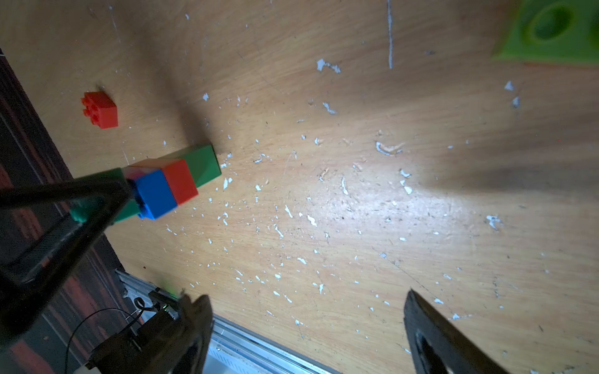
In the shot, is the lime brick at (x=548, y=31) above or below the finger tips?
above
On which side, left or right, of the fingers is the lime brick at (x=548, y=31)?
right
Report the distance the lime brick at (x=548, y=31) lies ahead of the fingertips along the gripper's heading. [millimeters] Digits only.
11
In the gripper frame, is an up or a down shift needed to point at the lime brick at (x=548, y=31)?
up
